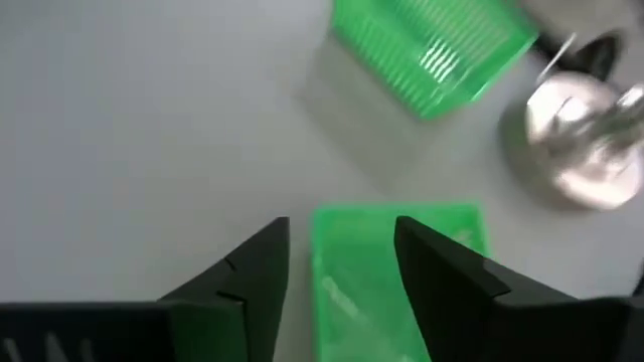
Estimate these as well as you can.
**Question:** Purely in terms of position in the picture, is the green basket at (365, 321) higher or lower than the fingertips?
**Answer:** lower

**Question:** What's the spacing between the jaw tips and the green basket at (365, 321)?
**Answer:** 141 millimetres

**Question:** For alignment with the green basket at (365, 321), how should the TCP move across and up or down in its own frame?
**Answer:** right 21 millimetres, down 113 millimetres

